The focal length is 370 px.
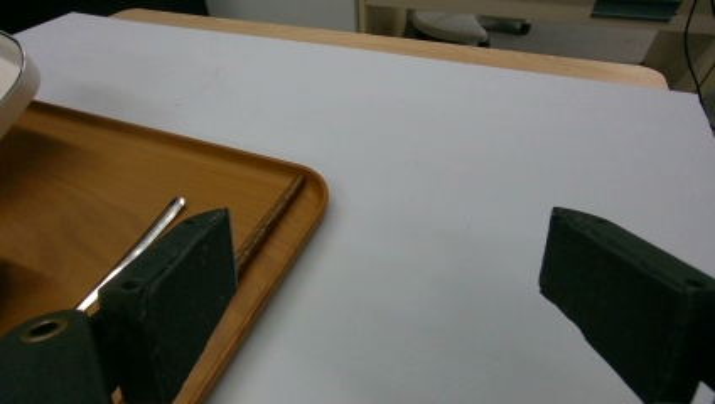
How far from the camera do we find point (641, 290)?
69 millimetres

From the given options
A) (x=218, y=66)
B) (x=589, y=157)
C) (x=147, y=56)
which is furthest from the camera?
(x=147, y=56)

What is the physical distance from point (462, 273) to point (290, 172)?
5.20 inches

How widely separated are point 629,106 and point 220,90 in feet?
1.221

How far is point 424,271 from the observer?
0.664ft

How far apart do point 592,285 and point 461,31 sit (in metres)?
1.859

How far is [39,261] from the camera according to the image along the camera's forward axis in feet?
0.711

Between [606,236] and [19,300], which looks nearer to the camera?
[606,236]

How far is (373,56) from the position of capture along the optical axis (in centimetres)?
39.9

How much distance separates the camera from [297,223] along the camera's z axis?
0.229m

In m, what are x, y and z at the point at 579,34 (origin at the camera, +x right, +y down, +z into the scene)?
(1.123, -0.845, 1.834)

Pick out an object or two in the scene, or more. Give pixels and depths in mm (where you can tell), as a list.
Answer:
- spoon handle (139, 244)
- chopsticks (275, 216): 227 mm

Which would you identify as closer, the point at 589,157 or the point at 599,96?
the point at 589,157

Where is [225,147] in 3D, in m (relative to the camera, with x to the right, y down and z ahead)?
(-0.098, -0.040, 0.272)

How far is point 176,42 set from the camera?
45.7cm

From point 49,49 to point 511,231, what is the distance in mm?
581

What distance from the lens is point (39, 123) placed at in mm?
330

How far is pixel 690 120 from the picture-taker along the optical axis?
11.35 inches
